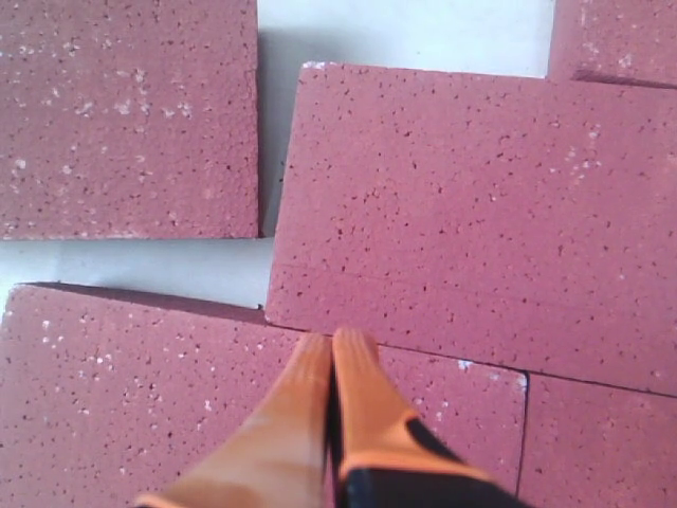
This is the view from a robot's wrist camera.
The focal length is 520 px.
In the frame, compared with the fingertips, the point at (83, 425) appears lower.
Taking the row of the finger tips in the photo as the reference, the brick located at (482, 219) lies above it.
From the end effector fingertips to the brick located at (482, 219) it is 4.7 in.
